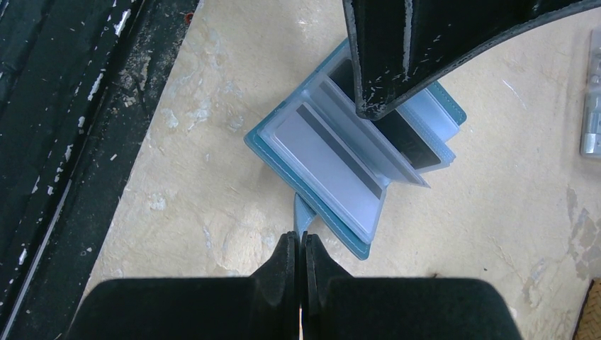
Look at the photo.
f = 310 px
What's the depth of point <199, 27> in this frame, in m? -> around 0.213 meters
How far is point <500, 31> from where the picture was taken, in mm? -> around 106 millimeters
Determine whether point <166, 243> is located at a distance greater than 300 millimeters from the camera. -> nope
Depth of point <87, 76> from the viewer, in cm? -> around 19.4 centimeters
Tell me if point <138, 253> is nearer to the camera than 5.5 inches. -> nope
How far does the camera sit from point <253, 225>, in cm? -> around 22.3 centimeters
